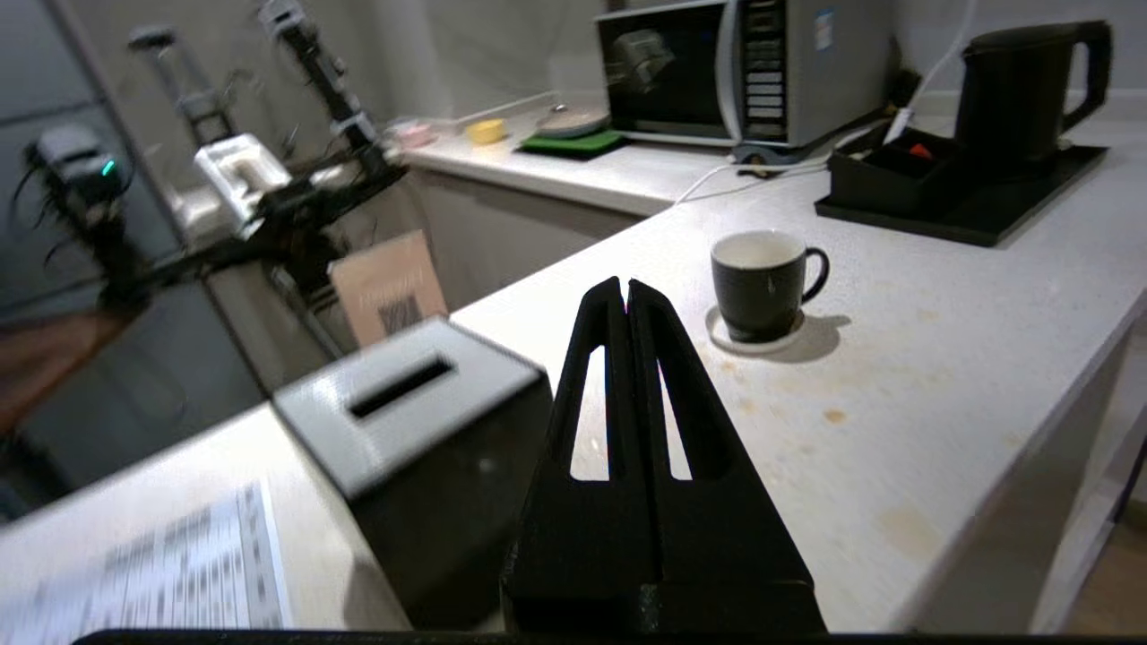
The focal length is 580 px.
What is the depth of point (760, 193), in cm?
96.3
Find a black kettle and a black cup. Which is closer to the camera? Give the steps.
Black kettle: pixel (1013, 86), depth ≈ 76.5 cm
Black cup: pixel (763, 281), depth ≈ 54.4 cm
Comparison: 54.4 < 76.5
Answer: black cup
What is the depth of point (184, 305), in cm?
160.6
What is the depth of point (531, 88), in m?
1.99
